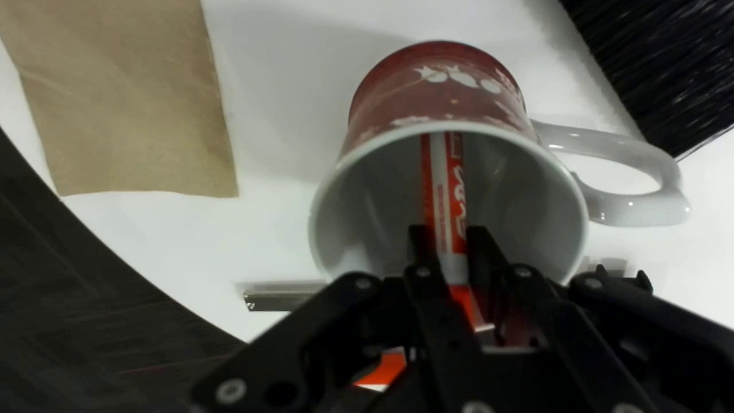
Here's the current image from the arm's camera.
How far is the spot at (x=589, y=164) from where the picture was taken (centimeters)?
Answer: About 22.3 cm
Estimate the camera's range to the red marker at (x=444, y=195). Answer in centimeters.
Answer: About 16.2 cm
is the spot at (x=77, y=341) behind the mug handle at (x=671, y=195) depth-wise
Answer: Yes
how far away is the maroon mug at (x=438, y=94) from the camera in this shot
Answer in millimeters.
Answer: About 137 mm
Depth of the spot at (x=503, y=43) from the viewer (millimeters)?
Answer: About 192 mm
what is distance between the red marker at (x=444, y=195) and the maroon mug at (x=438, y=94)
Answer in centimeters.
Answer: About 4.1 cm
